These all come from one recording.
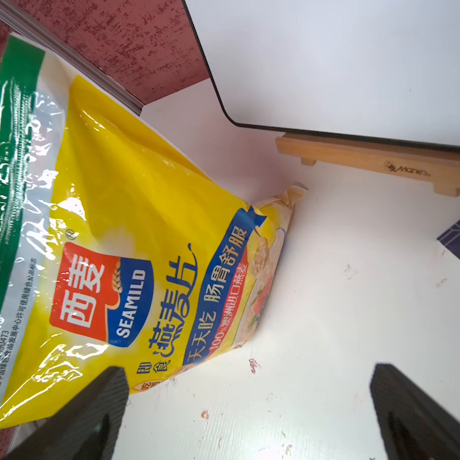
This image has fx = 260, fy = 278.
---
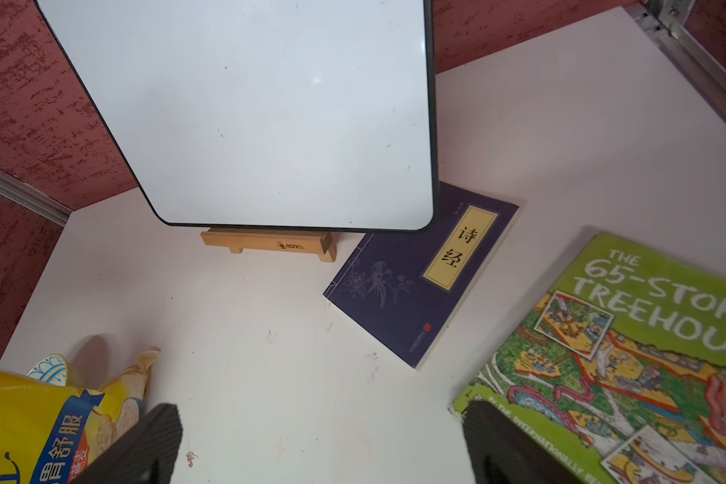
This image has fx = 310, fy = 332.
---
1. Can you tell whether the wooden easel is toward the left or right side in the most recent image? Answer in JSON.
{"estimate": "left"}
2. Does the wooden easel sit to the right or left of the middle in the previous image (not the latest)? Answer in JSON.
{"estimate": "right"}
